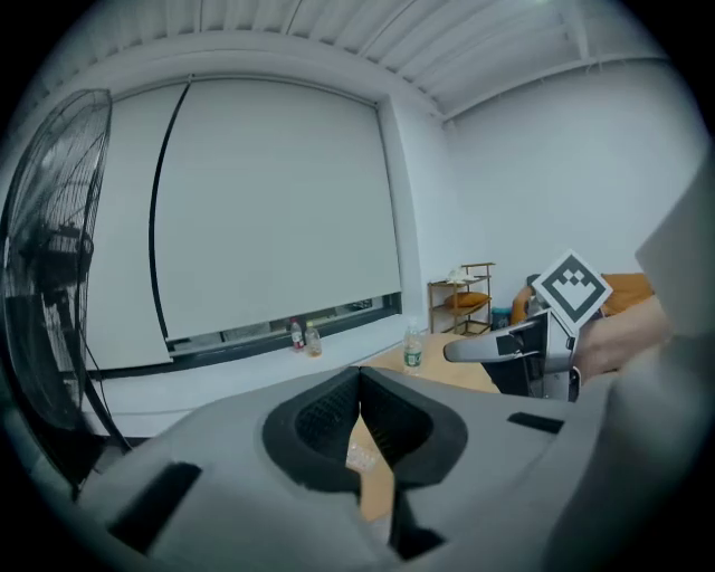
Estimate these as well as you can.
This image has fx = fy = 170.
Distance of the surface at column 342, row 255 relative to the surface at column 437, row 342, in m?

About 0.82 m

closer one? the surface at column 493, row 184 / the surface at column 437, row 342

The surface at column 437, row 342

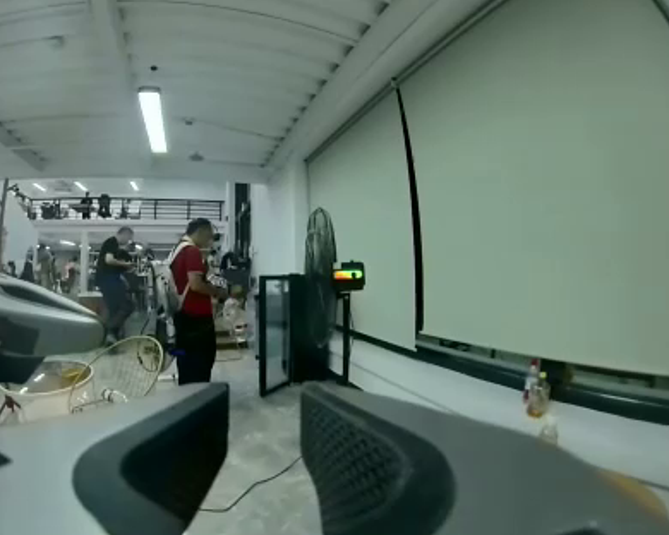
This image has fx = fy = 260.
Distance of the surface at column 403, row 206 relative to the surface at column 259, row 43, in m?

About 1.74 m

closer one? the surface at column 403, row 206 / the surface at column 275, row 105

The surface at column 403, row 206

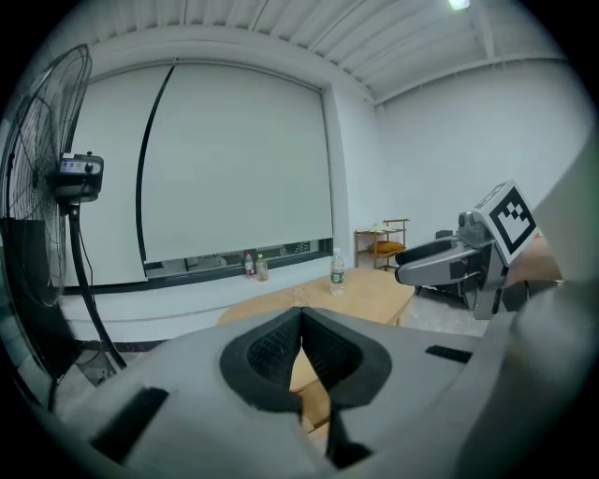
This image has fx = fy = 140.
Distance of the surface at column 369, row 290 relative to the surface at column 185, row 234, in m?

About 1.22 m

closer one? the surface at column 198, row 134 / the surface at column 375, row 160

The surface at column 198, row 134

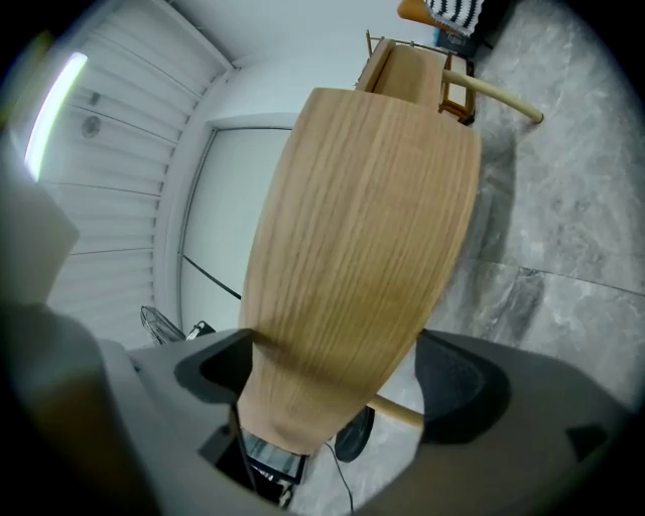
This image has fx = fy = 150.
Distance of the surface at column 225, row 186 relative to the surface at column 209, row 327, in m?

About 1.39 m

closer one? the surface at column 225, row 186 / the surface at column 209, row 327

The surface at column 209, row 327

